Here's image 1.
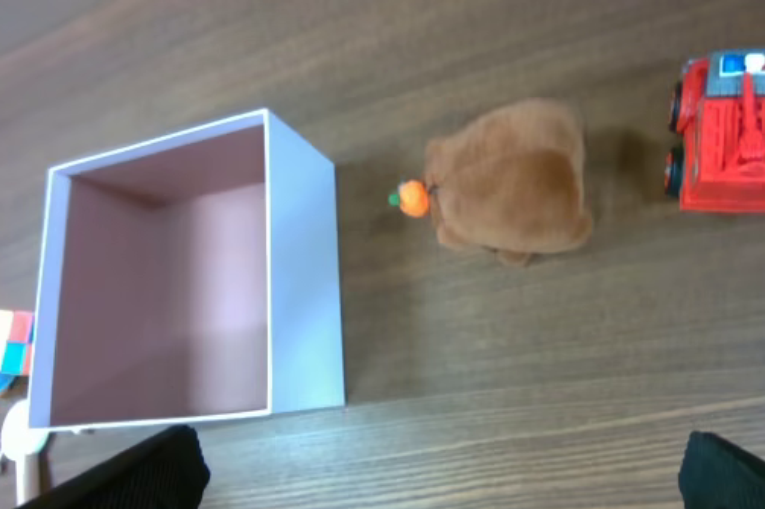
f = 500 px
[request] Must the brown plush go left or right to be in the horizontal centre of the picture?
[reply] Left.
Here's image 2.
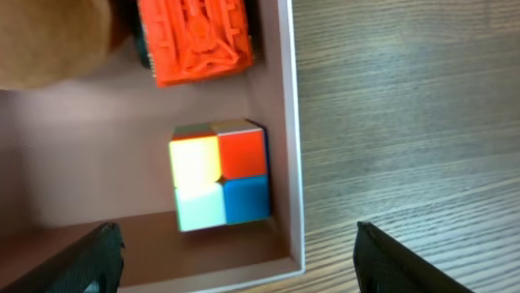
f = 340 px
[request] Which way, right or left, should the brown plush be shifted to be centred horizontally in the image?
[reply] Right.
